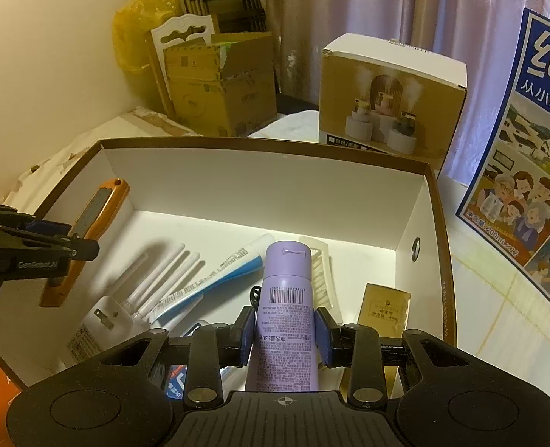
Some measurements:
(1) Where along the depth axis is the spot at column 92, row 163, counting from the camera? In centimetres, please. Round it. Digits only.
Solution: 27
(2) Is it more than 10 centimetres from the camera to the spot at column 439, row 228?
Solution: yes
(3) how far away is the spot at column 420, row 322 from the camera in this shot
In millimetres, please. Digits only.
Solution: 160
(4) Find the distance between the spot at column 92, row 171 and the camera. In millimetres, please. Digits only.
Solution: 268
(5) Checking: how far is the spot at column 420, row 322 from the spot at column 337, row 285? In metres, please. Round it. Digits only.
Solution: 0.11
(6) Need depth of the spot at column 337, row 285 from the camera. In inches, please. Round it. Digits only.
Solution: 10
